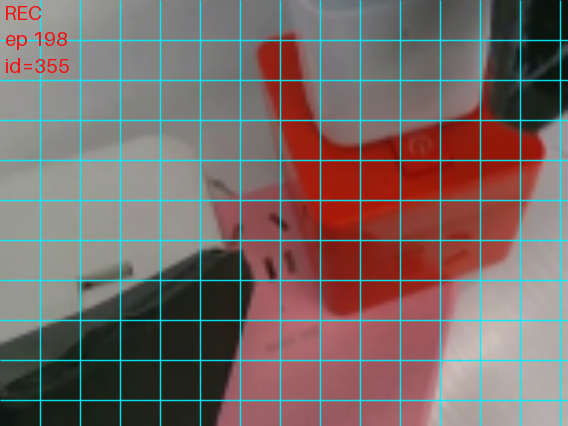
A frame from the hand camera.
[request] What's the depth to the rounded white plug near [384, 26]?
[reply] 5.5 in
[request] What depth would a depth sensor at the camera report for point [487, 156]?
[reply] 6.5 in
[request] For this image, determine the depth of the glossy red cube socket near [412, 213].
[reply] 6.6 in
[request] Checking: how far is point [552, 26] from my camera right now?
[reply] 4.2 in
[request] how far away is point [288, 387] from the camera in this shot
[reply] 8.0 in
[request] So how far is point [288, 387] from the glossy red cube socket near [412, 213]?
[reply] 2.6 in
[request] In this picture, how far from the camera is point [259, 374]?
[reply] 8.1 in
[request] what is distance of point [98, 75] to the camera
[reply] 11.4 in
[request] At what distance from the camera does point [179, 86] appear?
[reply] 11.2 in
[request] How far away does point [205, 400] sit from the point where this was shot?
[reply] 5.4 in
